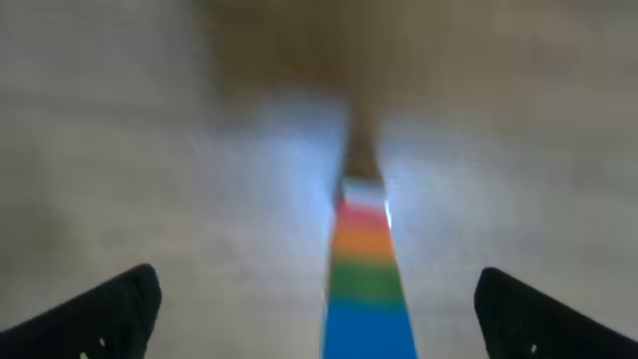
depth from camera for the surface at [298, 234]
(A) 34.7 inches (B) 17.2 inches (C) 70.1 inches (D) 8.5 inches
D
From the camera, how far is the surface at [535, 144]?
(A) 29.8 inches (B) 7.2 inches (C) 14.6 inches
B
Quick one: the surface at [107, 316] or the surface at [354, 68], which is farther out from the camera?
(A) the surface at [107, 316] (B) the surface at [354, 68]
B
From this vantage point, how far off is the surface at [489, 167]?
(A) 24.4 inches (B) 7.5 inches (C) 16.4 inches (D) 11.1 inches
B
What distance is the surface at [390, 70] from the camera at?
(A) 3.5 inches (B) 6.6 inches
B
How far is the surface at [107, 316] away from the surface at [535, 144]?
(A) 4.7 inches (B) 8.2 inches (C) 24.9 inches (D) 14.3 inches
B
